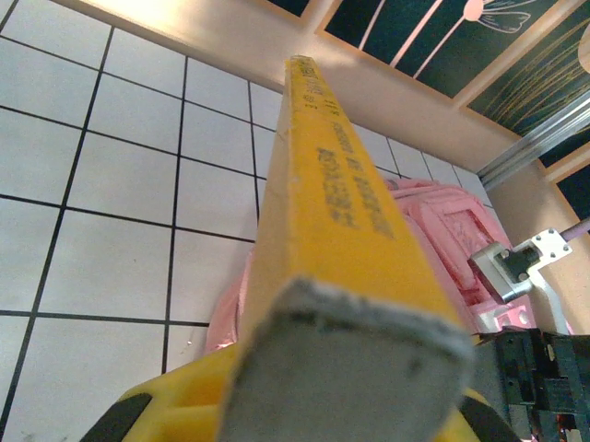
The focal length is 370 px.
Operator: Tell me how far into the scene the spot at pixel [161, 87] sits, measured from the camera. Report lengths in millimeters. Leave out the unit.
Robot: 474
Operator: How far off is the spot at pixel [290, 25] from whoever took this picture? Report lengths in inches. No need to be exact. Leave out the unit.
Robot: 21
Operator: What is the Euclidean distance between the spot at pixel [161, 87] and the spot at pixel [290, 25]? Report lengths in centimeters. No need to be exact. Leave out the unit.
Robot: 22
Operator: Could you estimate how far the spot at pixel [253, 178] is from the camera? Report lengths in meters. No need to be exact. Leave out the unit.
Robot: 0.47
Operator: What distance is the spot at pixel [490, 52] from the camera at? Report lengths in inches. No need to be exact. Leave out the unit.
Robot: 25
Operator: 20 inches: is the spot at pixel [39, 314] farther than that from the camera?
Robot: no
